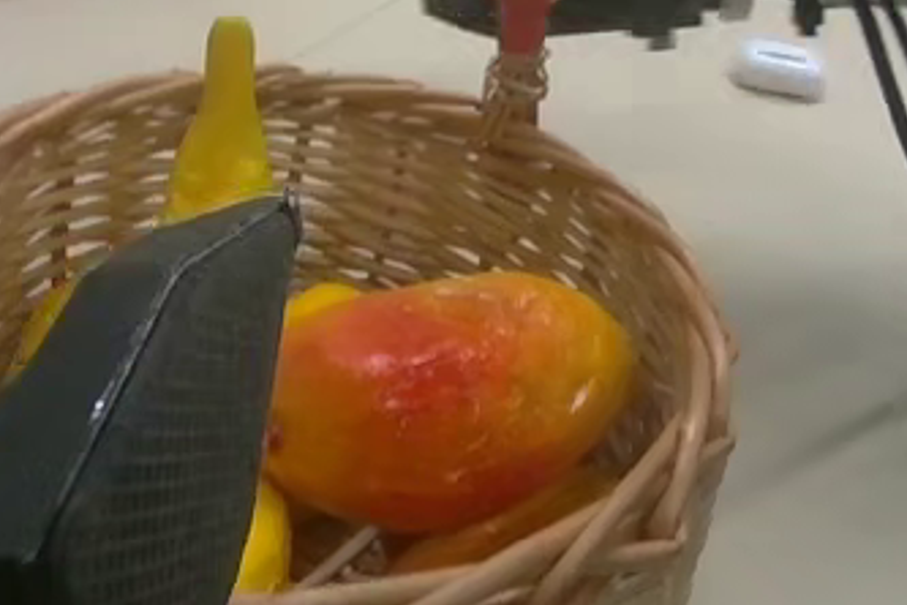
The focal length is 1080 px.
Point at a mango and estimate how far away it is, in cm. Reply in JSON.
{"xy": [431, 404], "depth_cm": 20.3}
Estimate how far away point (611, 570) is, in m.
0.174
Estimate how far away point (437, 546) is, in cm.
21.2
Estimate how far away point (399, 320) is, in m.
0.217
